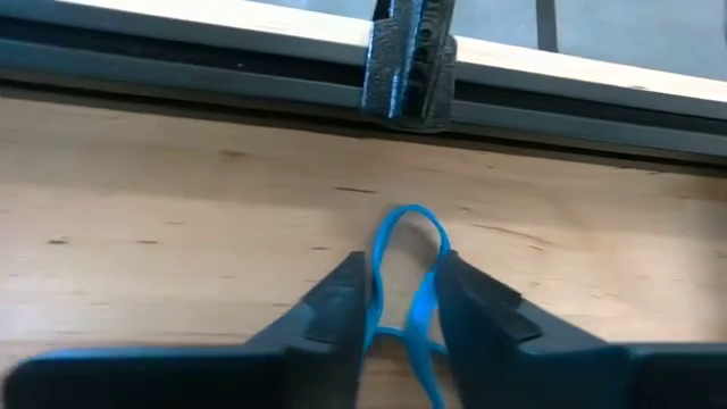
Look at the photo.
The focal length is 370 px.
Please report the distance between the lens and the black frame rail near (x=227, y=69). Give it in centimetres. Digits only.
9.9
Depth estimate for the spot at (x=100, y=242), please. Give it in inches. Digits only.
4.0
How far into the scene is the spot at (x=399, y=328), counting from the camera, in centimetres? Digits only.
10.9
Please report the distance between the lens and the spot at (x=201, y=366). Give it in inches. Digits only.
1.3
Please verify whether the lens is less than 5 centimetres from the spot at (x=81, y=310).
no
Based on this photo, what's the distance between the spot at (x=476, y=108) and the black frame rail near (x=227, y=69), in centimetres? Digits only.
7.0
